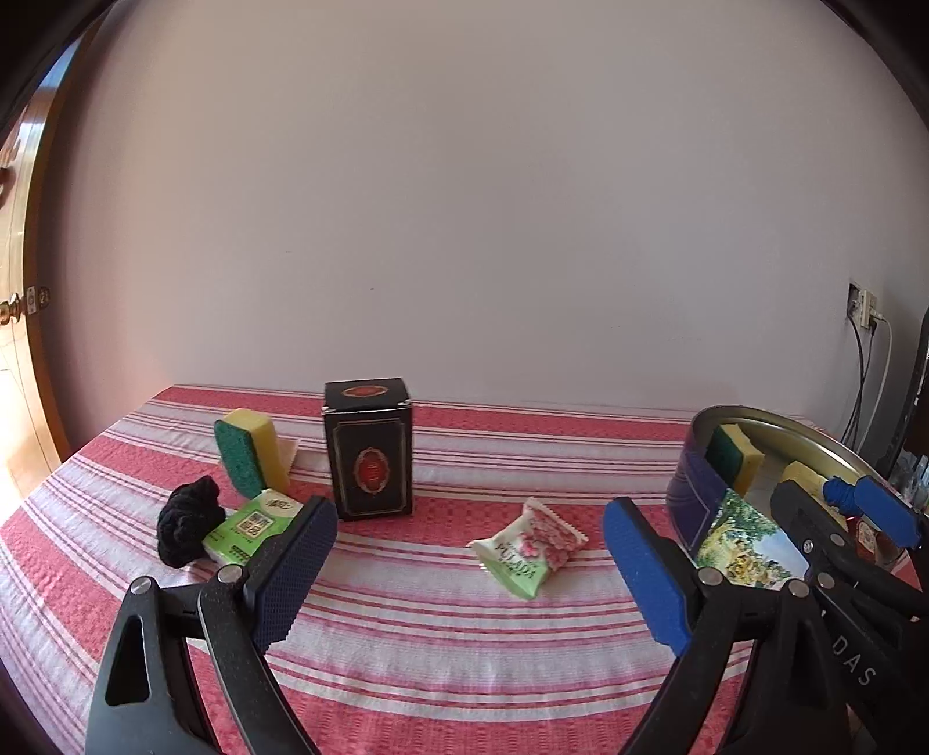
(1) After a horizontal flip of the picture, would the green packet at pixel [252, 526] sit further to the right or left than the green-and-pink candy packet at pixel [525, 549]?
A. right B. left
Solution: A. right
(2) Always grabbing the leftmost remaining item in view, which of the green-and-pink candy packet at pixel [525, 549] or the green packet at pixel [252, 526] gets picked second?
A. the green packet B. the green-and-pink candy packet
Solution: B. the green-and-pink candy packet
